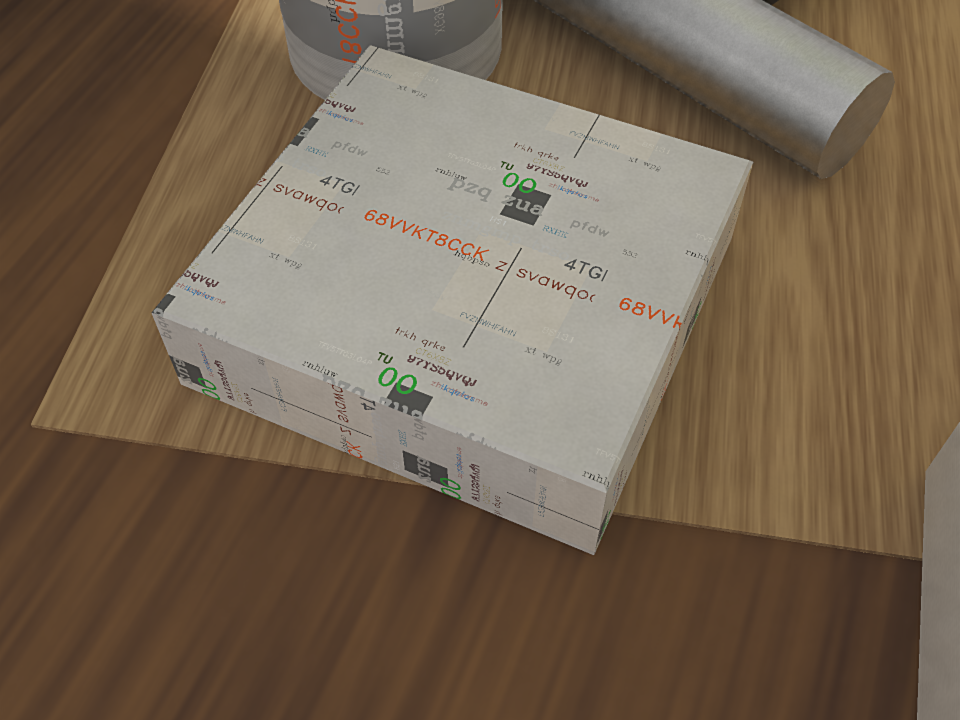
* **range to the box at (462,288) (cm):** 19.5
* **3D distance between the surface at (682,53) and the box at (462,288) (cm):** 9.2
* **nearer of the surface at (529,415) and the surface at (682,53):** surface at (529,415)
* **proximity winner the surface at (1,577) vs the surface at (757,197):** surface at (1,577)
* **greater camera distance (the surface at (134,46), the surface at (507,128)):** surface at (134,46)
* **range to the surface at (857,481) (cm):** 19.9
* **the surface at (529,415) / the surface at (757,197) distance (cm):** 9.7
